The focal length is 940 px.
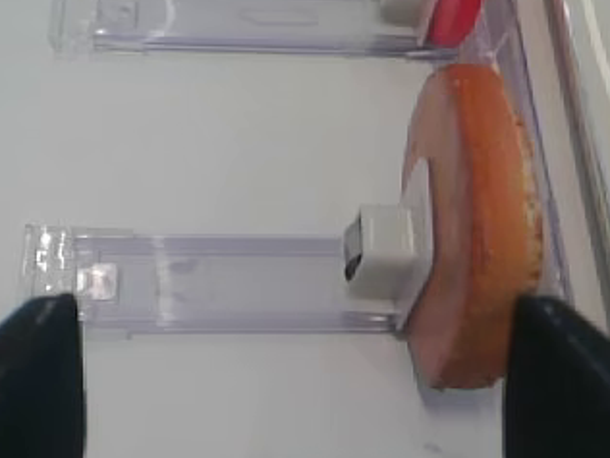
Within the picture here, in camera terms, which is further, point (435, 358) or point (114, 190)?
point (114, 190)

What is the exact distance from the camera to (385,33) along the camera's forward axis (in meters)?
0.37

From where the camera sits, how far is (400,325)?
31.2 cm

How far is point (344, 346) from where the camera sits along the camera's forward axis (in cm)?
32.2

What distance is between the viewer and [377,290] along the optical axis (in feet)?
1.01

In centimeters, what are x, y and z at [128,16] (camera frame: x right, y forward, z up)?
(-7.0, 36.8, 8.4)

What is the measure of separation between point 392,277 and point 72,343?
190mm

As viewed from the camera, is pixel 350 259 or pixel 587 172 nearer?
pixel 350 259

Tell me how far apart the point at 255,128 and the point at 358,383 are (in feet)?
0.33

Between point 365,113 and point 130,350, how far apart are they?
12.5 cm

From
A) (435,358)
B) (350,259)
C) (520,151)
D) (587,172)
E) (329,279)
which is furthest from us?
(587,172)

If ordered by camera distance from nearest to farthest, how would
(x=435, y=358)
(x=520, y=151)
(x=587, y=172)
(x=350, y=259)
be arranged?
(x=520, y=151) < (x=435, y=358) < (x=350, y=259) < (x=587, y=172)

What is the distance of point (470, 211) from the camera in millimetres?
243

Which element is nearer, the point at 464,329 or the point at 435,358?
the point at 464,329

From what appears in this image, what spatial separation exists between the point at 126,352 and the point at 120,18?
0.443 ft

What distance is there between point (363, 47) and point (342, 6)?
0.86 inches

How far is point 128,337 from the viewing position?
12.39 inches

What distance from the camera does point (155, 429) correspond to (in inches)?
11.97

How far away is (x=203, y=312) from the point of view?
1.051ft

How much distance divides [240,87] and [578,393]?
0.908 feet

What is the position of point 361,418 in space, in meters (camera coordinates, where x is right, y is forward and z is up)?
(0.018, 0.313, -0.060)

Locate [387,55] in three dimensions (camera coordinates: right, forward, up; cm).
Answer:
(3.3, 37.2, 6.9)

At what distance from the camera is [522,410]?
4.54 inches
